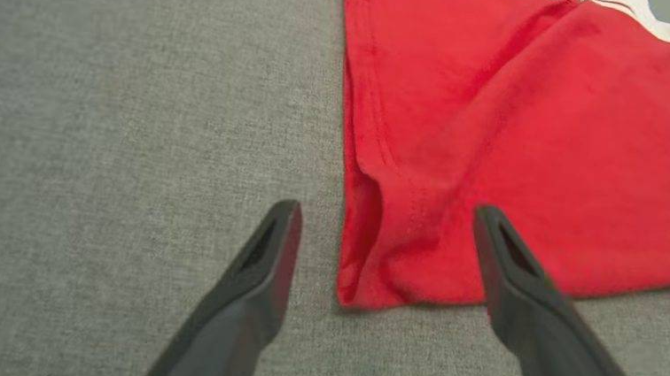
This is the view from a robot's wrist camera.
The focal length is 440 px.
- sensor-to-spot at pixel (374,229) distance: 159 mm
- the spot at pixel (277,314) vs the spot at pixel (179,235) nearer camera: the spot at pixel (277,314)
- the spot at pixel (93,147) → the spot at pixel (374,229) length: 104 mm
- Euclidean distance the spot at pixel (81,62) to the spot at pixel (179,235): 87 mm
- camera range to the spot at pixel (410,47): 246 mm
